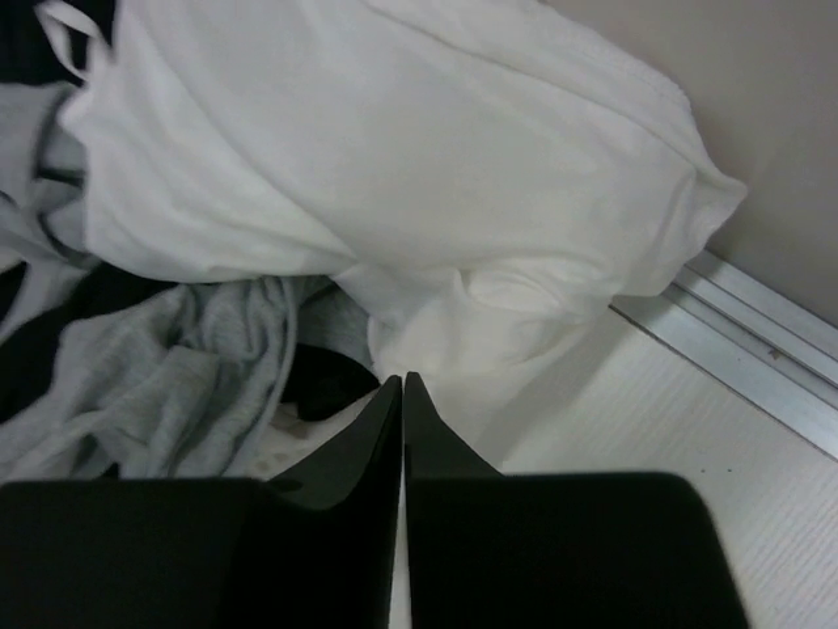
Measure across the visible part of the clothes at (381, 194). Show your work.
True span ≈ 27.1 cm
Opposite edges: (85, 194), (745, 194)
Apparent span = 745 − 85 = 660 px
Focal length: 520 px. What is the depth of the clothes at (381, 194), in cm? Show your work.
Distance = focal length × true span ÷ apparent span = 520 × 27.1 ÷ 660 = 21.4 cm
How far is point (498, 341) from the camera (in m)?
0.187
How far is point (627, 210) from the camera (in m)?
0.176
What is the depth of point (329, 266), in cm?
23.5
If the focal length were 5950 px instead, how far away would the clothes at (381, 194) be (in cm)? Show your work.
Distance = focal length × true span ÷ apparent span = 5950 × 27.1 ÷ 660 = 244.3 cm
